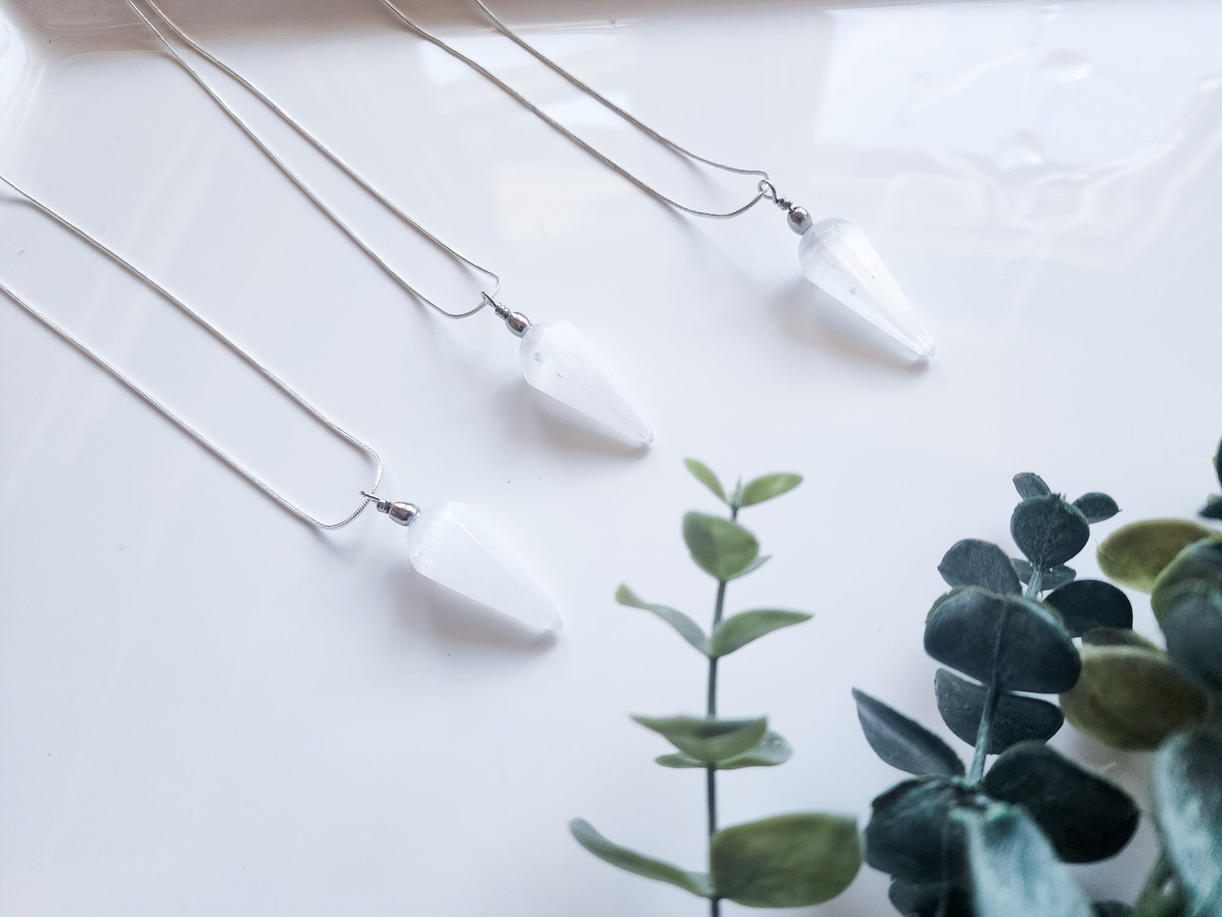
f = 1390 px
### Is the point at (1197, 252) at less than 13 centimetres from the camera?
nope

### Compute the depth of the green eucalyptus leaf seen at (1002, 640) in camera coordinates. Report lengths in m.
0.193

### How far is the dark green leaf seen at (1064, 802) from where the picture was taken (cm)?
19.1

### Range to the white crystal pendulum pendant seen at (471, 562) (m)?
0.266

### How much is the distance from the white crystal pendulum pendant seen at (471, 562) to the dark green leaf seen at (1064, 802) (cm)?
12.0

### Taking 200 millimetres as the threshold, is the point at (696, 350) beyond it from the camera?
yep

